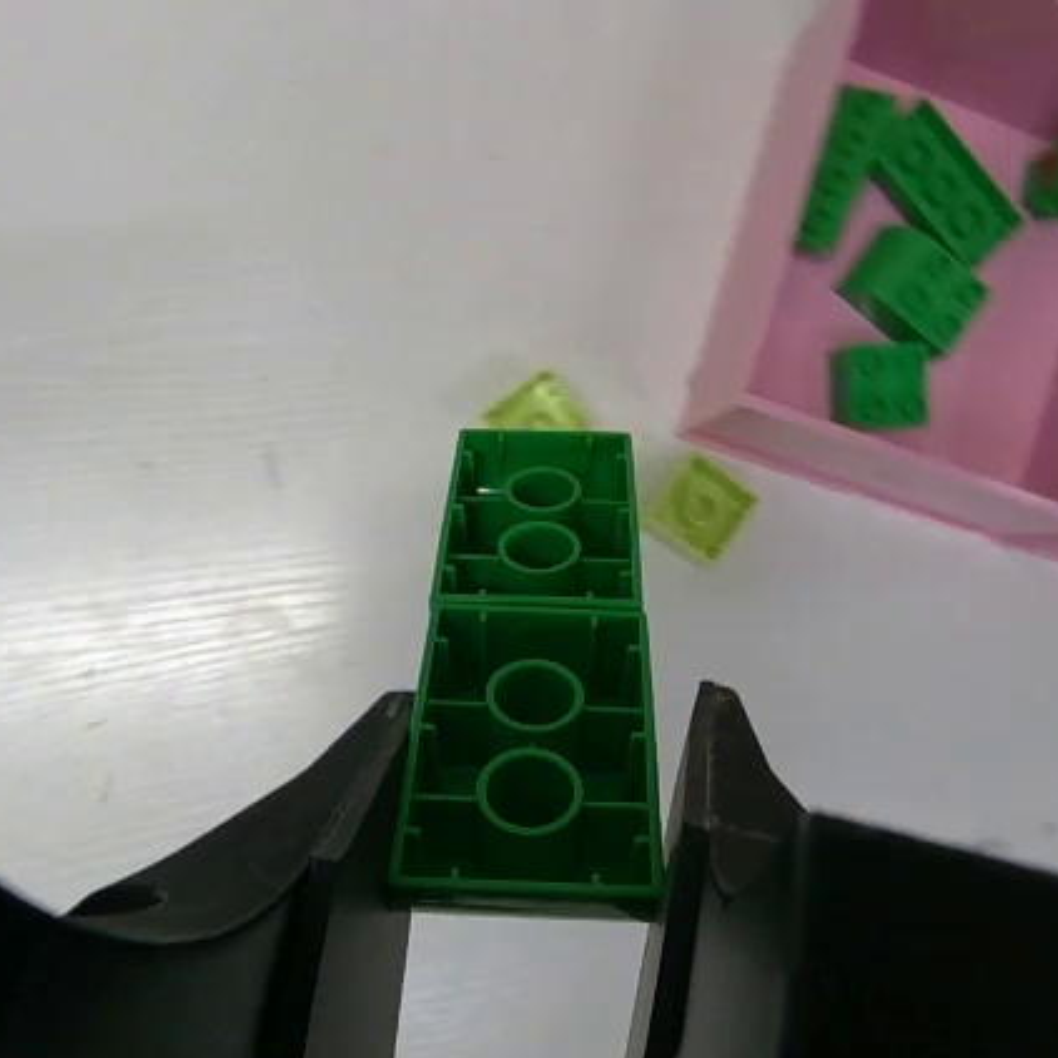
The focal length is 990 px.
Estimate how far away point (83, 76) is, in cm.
34.7
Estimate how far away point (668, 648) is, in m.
0.383
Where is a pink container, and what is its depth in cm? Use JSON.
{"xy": [1039, 452], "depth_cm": 39.4}
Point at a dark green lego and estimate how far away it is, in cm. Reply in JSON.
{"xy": [906, 287], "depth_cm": 36.7}
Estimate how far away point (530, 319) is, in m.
0.371
